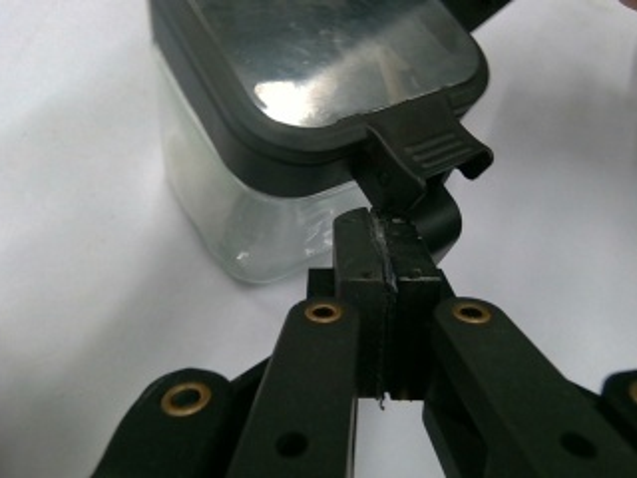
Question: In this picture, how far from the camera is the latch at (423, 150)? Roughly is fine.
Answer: Close to 9 centimetres.

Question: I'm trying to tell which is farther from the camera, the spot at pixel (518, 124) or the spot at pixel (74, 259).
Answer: My answer is the spot at pixel (518, 124).

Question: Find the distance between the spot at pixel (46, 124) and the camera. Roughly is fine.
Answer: Looks like 17 centimetres.

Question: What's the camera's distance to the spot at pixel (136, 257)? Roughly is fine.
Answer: Looks like 16 centimetres.

